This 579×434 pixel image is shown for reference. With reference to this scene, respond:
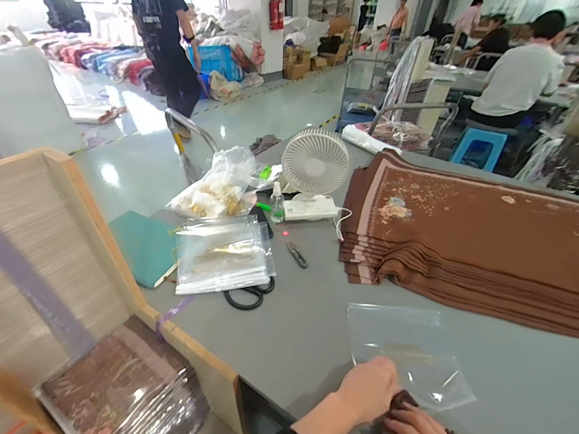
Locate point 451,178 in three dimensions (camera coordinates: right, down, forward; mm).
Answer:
(702, -168, 1136)

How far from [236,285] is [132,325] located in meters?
0.26

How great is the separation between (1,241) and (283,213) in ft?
1.89

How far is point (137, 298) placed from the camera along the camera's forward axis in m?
0.56

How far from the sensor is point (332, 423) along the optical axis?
37.6 cm

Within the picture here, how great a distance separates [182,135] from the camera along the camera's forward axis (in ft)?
7.37

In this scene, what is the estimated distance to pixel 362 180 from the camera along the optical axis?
100.3cm

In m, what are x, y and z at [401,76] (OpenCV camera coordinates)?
(0.904, -1.138, 2.116)

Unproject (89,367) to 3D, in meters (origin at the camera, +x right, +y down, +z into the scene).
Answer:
(-0.409, 0.307, 0.535)

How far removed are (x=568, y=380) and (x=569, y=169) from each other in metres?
1.31

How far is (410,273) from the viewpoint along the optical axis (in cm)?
66.7

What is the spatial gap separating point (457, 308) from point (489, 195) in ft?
2.17

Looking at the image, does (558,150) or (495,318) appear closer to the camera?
(495,318)

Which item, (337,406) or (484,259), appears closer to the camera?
(337,406)

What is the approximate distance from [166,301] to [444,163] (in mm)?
1357

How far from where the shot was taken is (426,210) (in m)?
0.88

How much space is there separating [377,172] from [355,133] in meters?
0.32

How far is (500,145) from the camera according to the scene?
6.051 feet

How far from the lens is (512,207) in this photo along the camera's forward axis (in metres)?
1.03

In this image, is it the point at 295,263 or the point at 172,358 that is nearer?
the point at 172,358

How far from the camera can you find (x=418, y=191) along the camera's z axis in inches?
38.57

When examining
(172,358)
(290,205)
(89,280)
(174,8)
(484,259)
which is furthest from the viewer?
(174,8)

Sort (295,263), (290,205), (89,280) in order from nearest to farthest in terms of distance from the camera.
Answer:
(89,280) → (295,263) → (290,205)
